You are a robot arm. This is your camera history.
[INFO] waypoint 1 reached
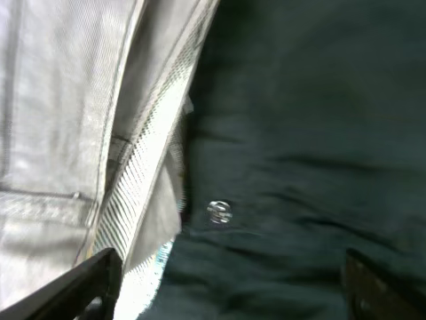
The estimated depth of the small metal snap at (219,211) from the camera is 20.7 cm.
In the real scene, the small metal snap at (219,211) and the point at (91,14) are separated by 14.3 cm, point to point.
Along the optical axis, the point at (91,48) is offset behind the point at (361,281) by 3.1 cm.
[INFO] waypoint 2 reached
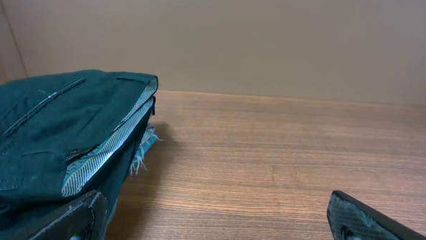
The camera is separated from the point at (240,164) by 37.6 cm.
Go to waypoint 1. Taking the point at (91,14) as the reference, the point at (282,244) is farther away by 10.9 cm.
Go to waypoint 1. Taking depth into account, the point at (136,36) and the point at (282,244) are 17.1 cm apart.
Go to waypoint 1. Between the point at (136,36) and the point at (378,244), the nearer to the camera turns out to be the point at (136,36).
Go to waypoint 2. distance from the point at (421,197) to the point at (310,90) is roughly 33.5 cm
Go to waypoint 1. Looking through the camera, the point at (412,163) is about 20.1 cm away.
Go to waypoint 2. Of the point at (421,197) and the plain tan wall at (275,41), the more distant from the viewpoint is the plain tan wall at (275,41).
